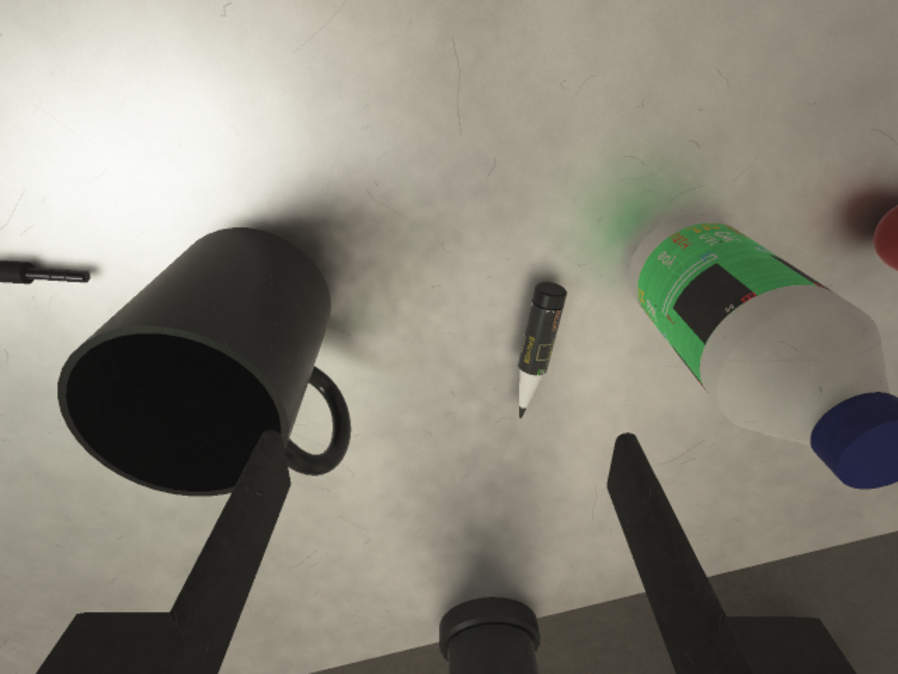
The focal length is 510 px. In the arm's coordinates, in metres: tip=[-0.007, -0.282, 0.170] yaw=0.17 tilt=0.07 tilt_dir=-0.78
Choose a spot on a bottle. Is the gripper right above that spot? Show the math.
Bottle: pixel (772, 344)
Going straight down, the gripper lands at: (438, 254)
Error right in the picture: about 0.118 m
Error up in the picture: about 0.008 m, ignoring height (the point only appears below the landing spot because of the viewpoint)
Picture right, in the arm's axes = (cos(yaw), sin(yaw)) = (cos(0.17), sin(0.17)) = (0.986, 0.169)
Picture up, in the arm's axes = (-sin(yaw), cos(yaw)) = (-0.169, 0.986)
Move = error right * picture right + error up * picture up = 0.118 * (0.986, 0.169) + 0.008 * (-0.169, 0.986) = (0.115, 0.028) m
New position = tip + move = (-0.007, -0.282) + (0.115, 0.028) = (0.108, -0.254) m
Length of the move = sqrt(0.115^2 + 0.028^2) = 0.118 m
Lined up (within 0.02 m)? 0.118 >= 0.02, so no
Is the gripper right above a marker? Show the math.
Marker: pixel (539, 339)
Going straight down, the gripper lands at: (438, 254)
Error right in the picture: about 0.056 m
Error up in the picture: about -0.044 m
Picture right, in the arm's axes = (cos(yaw), sin(yaw)) = (cos(0.17), sin(0.17)) = (0.986, 0.169)
Picture up, in the arm's axes = (-sin(yaw), cos(yaw)) = (-0.169, 0.986)
Move = error right * picture right + error up * picture up = 0.056 * (0.986, 0.169) + (-0.044) * (-0.169, 0.986) = (0.063, -0.034) m
New position = tip + move = (-0.007, -0.282) + (0.063, -0.034) = (0.056, -0.316) m
Length of the move = sqrt(0.063^2 + (-0.034)^2) = 0.072 m
Lined up (within 0.02 m)? 0.072 >= 0.02, so no
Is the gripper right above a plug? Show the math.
Plug: pixel (32, 274)
Going straight down, the gripper lands at: (438, 254)
Error right in the picture: about -0.212 m
Error up in the picture: about -0.006 m
Picture right, in the arm's axes = (cos(yaw), sin(yaw)) = (cos(0.17), sin(0.17)) = (0.986, 0.169)
Picture up, in the arm's axes = (-sin(yaw), cos(yaw)) = (-0.169, 0.986)
Move = error right * picture right + error up * picture up = -0.212 * (0.986, 0.169) + (-0.006) * (-0.169, 0.986) = (-0.208, -0.042) m
New position = tip + move = (-0.007, -0.282) + (-0.208, -0.042) = (-0.215, -0.324) m
Length of the move = sqrt((-0.208)^2 + (-0.042)^2) = 0.212 m
Lined up (within 0.02 m)? 0.212 >= 0.02, so no
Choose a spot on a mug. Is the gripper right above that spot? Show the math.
Mug: pixel (197, 391)
Going straight down, the gripper lands at: (438, 254)
Error right in the picture: about -0.128 m
Error up in the picture: about -0.059 m
Picture right, in the arm's axes = (cos(yaw), sin(yaw)) = (cos(0.17), sin(0.17)) = (0.986, 0.169)
Picture up, in the arm's axes = (-sin(yaw), cos(yaw)) = (-0.169, 0.986)
Move = error right * picture right + error up * picture up = -0.128 * (0.986, 0.169) + (-0.059) * (-0.169, 0.986) = (-0.116, -0.080) m
New position = tip + move = (-0.007, -0.282) + (-0.116, -0.080) = (-0.123, -0.362) m
Length of the move = sqrt((-0.116)^2 + (-0.080)^2) = 0.141 m
Lined up (within 0.02 m)? 0.141 >= 0.02, so no
